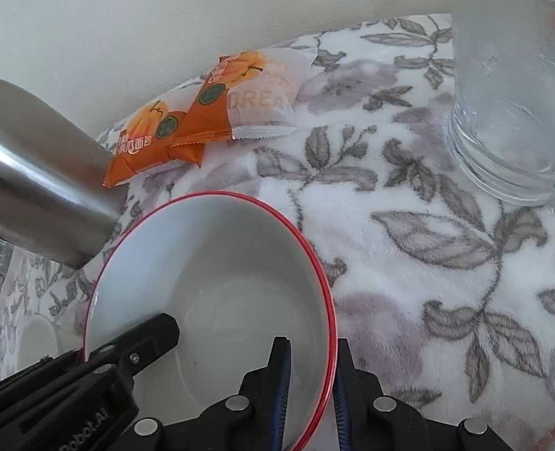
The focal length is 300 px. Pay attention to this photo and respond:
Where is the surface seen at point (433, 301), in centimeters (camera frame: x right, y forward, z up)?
(7.2, 12.1, -3.4)

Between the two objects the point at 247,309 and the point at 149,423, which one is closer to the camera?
the point at 149,423

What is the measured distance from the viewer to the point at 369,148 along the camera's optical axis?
0.548 feet

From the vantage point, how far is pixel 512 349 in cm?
9.5

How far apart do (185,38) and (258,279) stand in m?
0.305

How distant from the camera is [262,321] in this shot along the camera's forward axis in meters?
0.149

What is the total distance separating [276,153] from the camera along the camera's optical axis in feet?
0.629

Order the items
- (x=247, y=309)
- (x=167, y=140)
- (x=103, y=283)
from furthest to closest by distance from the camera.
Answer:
(x=167, y=140) > (x=247, y=309) > (x=103, y=283)

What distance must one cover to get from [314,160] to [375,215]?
53 millimetres

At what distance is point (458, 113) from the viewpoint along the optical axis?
5.04 inches

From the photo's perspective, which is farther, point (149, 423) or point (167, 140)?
point (167, 140)

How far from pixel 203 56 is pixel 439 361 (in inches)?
14.89

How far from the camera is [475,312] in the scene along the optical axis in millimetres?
110

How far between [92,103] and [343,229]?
413 millimetres

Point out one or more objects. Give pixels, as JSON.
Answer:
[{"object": "glass mug", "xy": [540, 70]}, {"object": "steel thermos jug", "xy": [18, 168]}]

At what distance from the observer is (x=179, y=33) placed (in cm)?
28.6

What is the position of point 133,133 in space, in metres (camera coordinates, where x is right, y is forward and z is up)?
(-0.122, 0.226, 0.081)

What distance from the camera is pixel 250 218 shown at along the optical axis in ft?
0.427
